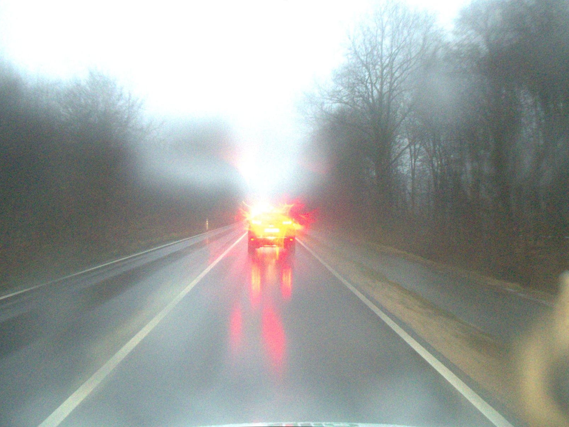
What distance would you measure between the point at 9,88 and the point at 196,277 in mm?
16846

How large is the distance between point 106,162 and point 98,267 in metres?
30.7

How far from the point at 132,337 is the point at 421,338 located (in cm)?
356

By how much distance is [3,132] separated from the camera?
1030 inches

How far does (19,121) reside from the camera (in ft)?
86.2

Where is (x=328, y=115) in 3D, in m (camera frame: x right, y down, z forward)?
(3.16, -6.77, 41.59)

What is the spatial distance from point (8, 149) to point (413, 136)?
706 inches

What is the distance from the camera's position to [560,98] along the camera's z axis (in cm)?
1953

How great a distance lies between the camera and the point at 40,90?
33869mm

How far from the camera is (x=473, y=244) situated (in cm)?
2308

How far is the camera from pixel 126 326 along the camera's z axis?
7676 mm

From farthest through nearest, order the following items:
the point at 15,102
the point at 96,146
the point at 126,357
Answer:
1. the point at 96,146
2. the point at 15,102
3. the point at 126,357

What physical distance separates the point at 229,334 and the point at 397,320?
8.15ft

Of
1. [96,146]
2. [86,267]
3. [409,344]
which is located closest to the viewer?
[409,344]

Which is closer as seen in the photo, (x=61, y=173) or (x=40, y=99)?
(x=61, y=173)

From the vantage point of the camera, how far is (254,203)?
1986 centimetres

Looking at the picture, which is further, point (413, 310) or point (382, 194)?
point (382, 194)

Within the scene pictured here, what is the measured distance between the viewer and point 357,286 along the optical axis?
39.6 feet

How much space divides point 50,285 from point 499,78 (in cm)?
1533

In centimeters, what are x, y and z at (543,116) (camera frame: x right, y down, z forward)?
(859, -307, 1904)

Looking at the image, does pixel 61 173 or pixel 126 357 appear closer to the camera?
pixel 126 357

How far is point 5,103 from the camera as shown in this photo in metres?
25.9

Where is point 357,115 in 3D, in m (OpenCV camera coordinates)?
(5.22, -6.67, 40.80)
